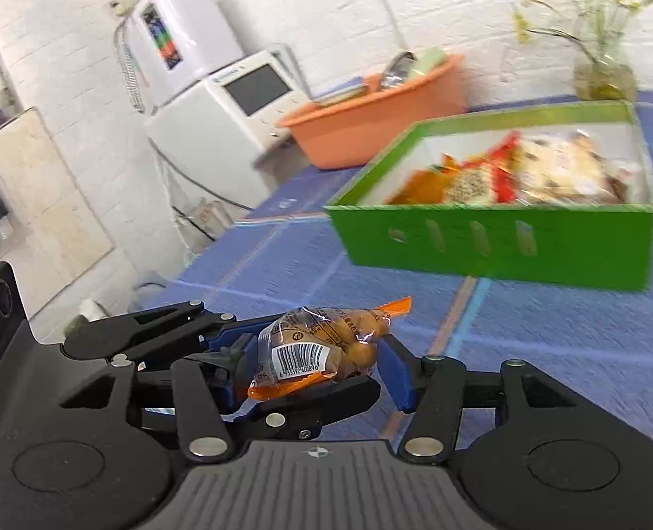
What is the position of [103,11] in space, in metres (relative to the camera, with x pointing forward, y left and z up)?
(0.820, 0.732, 0.827)

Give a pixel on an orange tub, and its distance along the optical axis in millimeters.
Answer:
[377,128], 507 millimeters

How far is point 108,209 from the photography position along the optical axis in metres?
0.95

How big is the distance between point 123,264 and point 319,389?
106.7cm

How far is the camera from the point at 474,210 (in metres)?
0.23

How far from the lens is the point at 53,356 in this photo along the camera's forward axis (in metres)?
0.14

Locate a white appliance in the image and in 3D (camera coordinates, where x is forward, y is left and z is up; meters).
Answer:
[219, 113], at (0.715, 0.228, 0.323)

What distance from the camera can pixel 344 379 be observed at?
129 mm

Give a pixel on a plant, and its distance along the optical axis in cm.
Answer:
(606, 74), 34.7 cm

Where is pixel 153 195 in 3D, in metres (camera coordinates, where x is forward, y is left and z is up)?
(1.058, 0.546, 0.216)

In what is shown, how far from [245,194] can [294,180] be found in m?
0.22

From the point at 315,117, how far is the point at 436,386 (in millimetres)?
521

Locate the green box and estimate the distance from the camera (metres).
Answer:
(490, 246), 0.242 metres

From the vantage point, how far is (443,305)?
0.888ft

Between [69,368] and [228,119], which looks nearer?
[69,368]

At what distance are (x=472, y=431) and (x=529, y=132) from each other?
32.8 cm

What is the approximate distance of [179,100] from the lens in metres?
0.76

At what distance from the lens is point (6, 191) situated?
0.71 m

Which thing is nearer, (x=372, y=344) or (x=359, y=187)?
(x=372, y=344)

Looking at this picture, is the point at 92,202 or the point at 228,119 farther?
the point at 92,202

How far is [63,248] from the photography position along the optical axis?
85.6cm
